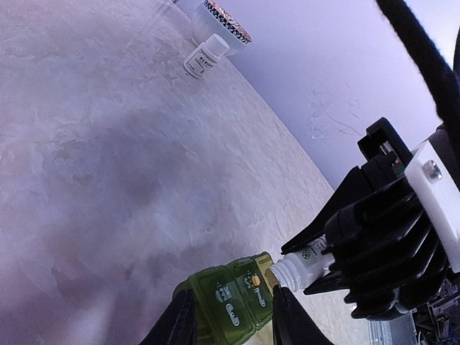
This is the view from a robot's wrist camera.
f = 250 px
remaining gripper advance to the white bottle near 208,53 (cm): 26.9
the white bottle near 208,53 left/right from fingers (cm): left: 2.7
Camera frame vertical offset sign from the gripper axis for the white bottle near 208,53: up
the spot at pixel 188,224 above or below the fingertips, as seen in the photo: above
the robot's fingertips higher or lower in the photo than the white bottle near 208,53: lower
